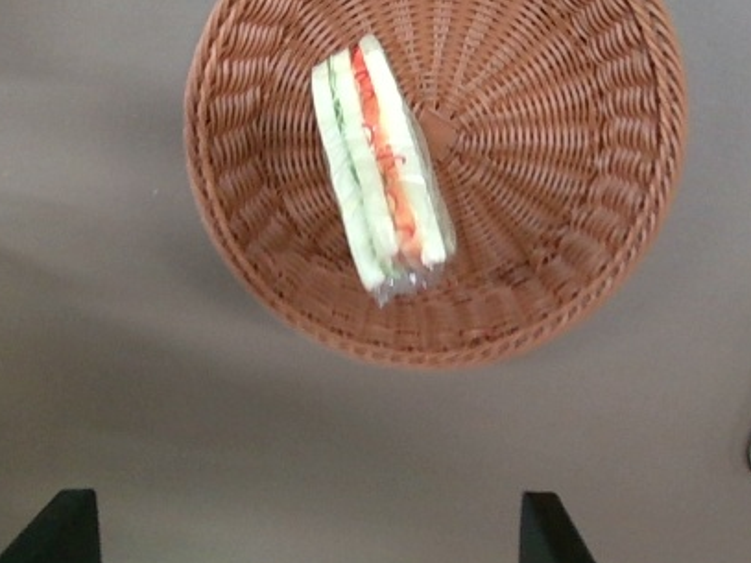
Q: Figure out the distance from the fingertips to the reddish-brown wicker basket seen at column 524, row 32.
a. 1.7 in b. 3.5 in c. 13.8 in d. 6.9 in
A: c
